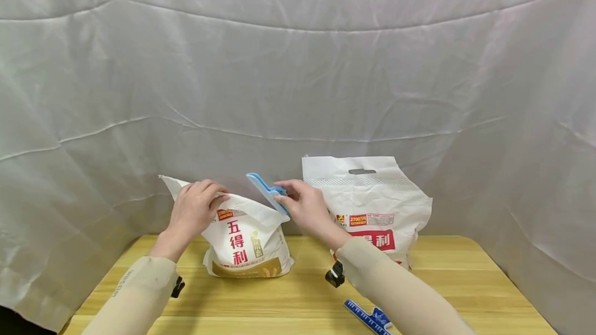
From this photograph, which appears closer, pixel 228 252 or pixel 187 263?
pixel 228 252

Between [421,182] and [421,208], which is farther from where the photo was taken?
[421,182]

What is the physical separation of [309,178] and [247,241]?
21.1cm

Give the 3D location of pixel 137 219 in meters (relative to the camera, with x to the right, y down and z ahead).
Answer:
(-0.448, 0.160, 0.718)

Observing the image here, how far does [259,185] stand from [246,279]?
11.75 inches

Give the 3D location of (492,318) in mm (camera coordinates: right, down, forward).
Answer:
(411, 352, 552)

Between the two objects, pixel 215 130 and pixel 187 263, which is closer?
pixel 215 130

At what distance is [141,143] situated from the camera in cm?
59.2

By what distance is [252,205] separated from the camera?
576 millimetres

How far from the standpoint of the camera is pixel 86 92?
0.503 m

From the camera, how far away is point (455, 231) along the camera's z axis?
30.92 inches

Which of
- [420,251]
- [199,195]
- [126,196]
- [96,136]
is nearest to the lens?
[199,195]

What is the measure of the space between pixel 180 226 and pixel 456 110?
1.952 ft

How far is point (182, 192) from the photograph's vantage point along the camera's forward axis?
1.699 feet

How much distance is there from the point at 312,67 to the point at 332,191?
288 millimetres

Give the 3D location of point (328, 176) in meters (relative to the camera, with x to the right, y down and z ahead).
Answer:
(0.070, 0.022, 0.597)

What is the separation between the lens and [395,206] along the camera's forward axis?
0.569m

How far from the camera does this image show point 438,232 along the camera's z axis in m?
0.807

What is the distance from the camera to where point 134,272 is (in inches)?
14.93

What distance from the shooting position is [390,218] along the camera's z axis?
573mm

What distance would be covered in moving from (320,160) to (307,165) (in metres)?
0.036

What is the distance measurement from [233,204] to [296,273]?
27.2cm

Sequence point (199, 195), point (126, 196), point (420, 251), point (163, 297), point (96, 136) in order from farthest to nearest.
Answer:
point (420, 251) → point (126, 196) → point (96, 136) → point (199, 195) → point (163, 297)
